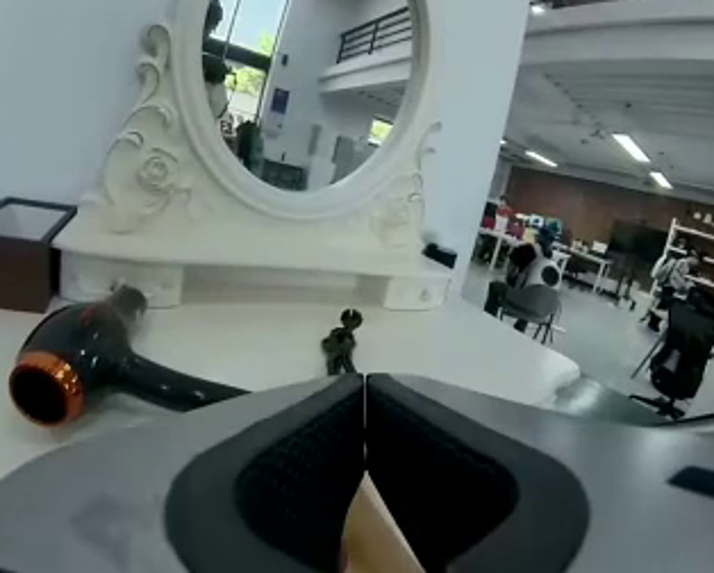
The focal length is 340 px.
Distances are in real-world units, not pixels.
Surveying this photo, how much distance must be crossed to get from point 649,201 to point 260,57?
263.89 inches

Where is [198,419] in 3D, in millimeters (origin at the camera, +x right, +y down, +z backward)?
(-40, 35, -85)

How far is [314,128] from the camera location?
62.4cm

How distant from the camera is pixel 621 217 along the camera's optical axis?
4.995 metres

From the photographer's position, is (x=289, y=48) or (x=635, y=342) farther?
(x=635, y=342)

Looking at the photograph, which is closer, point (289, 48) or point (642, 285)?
point (289, 48)

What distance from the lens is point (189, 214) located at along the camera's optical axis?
536 millimetres

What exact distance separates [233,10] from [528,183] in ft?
19.214

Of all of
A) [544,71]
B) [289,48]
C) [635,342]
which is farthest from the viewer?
[635,342]

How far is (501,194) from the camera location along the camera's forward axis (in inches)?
214.55

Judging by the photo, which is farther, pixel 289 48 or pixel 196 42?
pixel 289 48

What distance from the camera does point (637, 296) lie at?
500.6 cm

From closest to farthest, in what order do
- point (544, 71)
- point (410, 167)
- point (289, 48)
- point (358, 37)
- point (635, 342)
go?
1. point (289, 48)
2. point (358, 37)
3. point (410, 167)
4. point (544, 71)
5. point (635, 342)

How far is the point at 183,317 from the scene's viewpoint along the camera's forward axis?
1.553ft

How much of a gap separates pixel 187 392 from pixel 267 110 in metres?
0.494

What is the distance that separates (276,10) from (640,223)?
663.5cm

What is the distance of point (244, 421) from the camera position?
0.085m

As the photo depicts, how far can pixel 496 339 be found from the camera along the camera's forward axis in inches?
27.19

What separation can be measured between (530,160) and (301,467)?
5943mm

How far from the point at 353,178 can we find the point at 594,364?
11.228 feet

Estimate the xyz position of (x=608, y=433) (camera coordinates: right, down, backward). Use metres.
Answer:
(0.058, 0.037, -0.071)

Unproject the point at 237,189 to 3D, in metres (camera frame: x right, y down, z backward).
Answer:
(-0.206, -0.160, -0.552)

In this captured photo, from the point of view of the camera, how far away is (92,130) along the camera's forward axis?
43.0 centimetres
